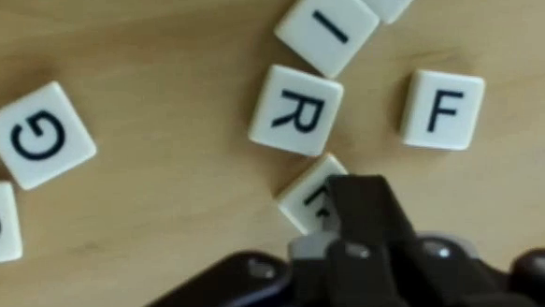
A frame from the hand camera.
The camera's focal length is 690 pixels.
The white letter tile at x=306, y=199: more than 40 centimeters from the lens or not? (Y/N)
N
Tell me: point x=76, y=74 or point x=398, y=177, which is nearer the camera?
point x=76, y=74
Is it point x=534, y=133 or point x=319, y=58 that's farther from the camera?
point x=534, y=133
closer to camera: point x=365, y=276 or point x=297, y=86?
point x=365, y=276
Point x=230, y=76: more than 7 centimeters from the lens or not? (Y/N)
Y
